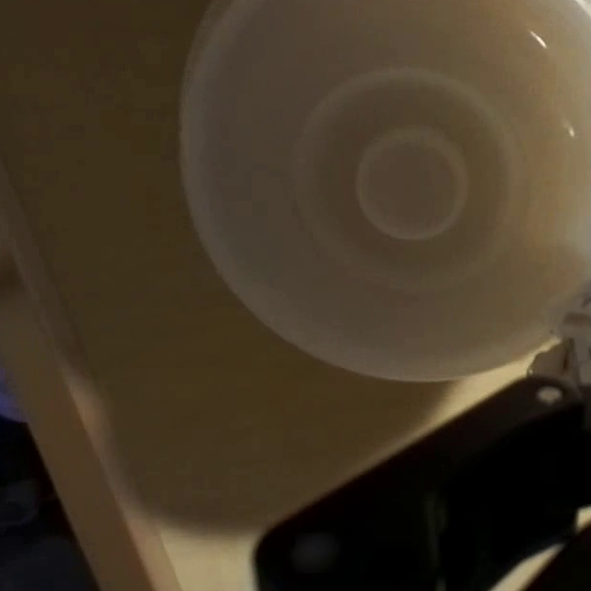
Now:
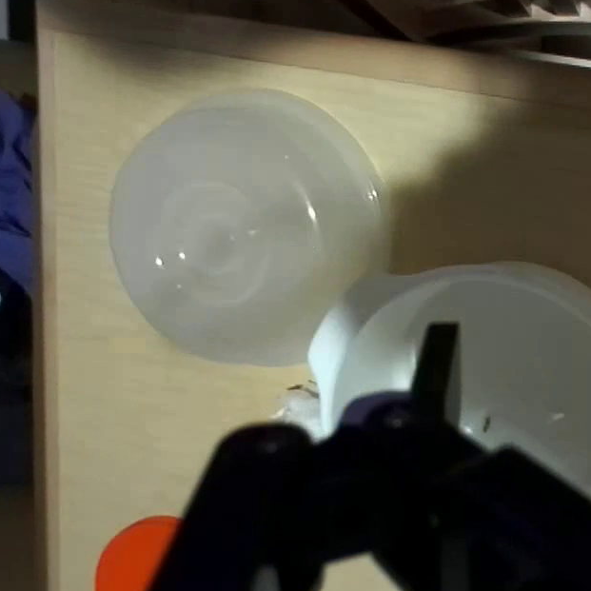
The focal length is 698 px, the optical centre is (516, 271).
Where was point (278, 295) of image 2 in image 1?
[546, 234]
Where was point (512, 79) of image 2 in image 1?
out of view
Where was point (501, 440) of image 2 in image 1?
out of view
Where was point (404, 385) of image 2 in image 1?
out of view
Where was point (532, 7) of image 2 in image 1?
out of view
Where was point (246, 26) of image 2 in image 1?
out of view
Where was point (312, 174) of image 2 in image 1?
[545, 9]
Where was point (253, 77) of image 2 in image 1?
out of view
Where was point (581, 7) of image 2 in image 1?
out of view
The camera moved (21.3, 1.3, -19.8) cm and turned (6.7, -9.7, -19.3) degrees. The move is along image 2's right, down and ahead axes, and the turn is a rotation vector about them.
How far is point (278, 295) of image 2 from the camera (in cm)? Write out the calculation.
Same point in image 1: (546, 234)
Lens distortion: small
Corrected for the turn = (546, 234) rotated by (-6.7, 9.7, 19.3) degrees = (661, 347)
Shift in x = 661 - 278 = 383 px
Pixels from centre = 661 - 516 = 145 px
Depth = (focal length × move right - pixels from centre × move ahead) / shift = (698 × 21.3 - 145 × (-19.8)) / 383 = (14867.4 - (-2871)) / 383 = 17738.4 / 383 = 46.3 cm
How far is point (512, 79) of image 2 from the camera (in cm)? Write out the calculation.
Same point in image 1: out of view, so can't triangulate
Depth ≈ 45.0 cm
